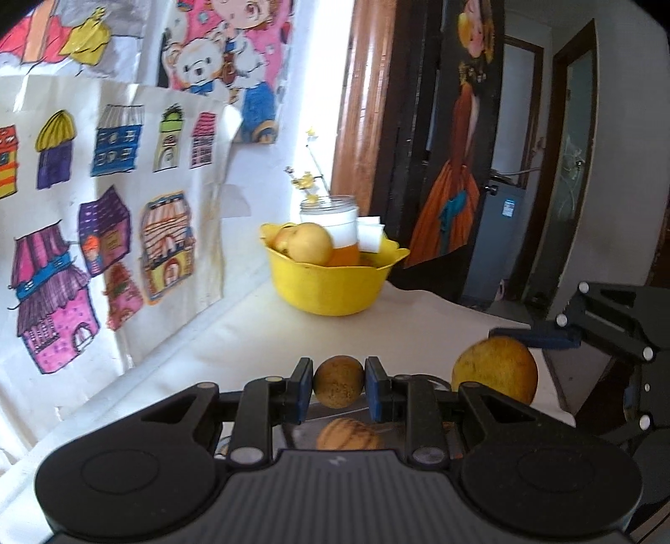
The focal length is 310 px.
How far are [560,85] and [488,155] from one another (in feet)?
4.410

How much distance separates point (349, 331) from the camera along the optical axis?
0.425 meters

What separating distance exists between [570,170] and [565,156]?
0.115 m

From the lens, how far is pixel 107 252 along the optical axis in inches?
8.12

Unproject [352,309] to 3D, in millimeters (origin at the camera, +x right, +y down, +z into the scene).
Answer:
(21, 27, 441)

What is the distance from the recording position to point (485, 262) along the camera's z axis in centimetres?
171.0

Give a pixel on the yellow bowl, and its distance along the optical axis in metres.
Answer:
(331, 288), 0.400 metres

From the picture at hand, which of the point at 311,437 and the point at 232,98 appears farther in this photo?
the point at 232,98

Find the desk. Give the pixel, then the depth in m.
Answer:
(251, 334), 0.389 m

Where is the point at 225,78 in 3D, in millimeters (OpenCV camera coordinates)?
(-131, -245, 281)

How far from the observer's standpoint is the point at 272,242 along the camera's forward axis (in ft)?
1.449

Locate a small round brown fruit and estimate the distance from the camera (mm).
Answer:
(338, 386), 142 mm

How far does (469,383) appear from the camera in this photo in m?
0.099

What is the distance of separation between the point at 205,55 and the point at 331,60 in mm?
277

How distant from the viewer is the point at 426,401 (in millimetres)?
87

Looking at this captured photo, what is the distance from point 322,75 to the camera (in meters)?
0.447

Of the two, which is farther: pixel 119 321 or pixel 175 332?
pixel 175 332

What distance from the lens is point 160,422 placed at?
7.2 centimetres

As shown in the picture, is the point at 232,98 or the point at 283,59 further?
the point at 283,59

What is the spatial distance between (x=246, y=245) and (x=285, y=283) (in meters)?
0.087
